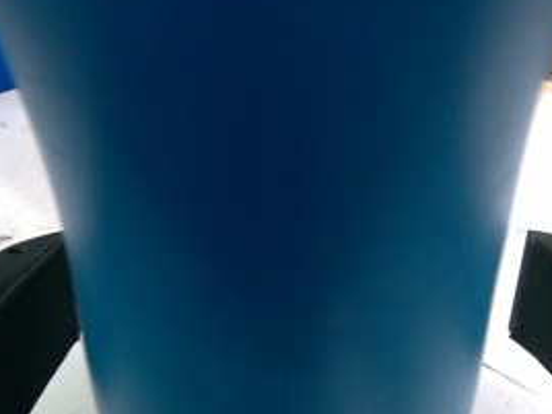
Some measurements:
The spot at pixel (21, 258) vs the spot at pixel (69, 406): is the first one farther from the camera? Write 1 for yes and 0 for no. 0
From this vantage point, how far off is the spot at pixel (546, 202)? ~224 millimetres.
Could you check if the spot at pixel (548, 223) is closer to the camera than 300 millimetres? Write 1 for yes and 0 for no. 1
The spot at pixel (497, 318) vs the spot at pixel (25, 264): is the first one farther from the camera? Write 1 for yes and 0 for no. 1
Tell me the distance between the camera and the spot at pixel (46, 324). ~76 millimetres.
